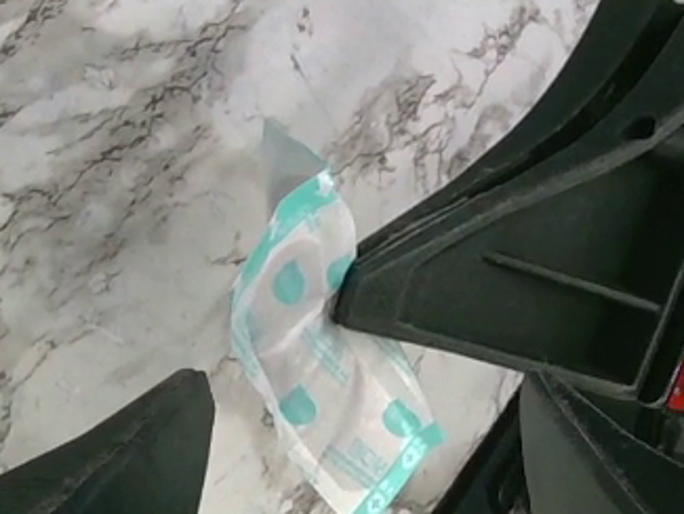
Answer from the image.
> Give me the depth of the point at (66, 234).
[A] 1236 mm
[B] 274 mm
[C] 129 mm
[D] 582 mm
B
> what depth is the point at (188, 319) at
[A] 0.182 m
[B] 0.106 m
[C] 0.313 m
C
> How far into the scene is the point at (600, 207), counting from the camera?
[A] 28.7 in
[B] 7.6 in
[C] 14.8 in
B
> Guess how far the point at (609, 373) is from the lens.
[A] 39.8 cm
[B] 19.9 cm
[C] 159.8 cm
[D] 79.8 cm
B
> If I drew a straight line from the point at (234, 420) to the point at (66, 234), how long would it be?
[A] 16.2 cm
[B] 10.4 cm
B
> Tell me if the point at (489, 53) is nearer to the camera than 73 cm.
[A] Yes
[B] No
A
